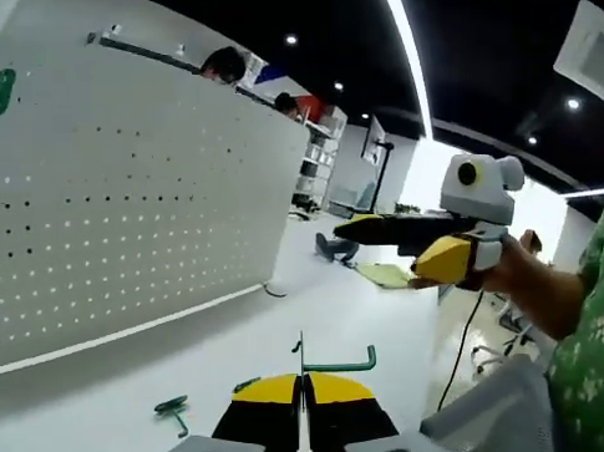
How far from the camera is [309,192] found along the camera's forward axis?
4749mm

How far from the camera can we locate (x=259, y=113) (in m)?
0.41

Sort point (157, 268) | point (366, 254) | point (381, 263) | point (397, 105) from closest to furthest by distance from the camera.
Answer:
point (157, 268) < point (381, 263) < point (366, 254) < point (397, 105)

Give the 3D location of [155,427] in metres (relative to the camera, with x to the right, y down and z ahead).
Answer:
(-0.158, 0.210, 0.186)

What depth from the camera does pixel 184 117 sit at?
11.66 inches

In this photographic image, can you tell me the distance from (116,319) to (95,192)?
18.2 centimetres

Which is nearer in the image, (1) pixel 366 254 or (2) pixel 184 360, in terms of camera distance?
(2) pixel 184 360

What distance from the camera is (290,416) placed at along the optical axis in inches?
2.63

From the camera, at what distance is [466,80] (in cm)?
271.5

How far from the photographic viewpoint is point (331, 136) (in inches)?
184.26

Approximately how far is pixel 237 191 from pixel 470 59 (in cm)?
342.0

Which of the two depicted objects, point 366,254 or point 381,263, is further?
point 366,254

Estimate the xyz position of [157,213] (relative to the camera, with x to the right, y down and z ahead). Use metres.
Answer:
(-0.190, -0.020, 0.311)

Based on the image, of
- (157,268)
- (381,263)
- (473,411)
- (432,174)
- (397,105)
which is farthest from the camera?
(432,174)

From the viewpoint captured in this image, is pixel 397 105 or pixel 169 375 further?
pixel 397 105

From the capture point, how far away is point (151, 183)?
290mm

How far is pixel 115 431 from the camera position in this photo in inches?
6.12

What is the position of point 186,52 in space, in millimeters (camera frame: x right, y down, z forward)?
(-1287, -2007, 2314)

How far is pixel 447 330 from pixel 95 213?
3.06 m

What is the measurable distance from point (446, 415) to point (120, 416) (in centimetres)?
41.6

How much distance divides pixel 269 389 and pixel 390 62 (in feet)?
13.44

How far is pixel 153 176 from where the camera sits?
0.29 metres

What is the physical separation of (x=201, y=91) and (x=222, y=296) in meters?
0.38
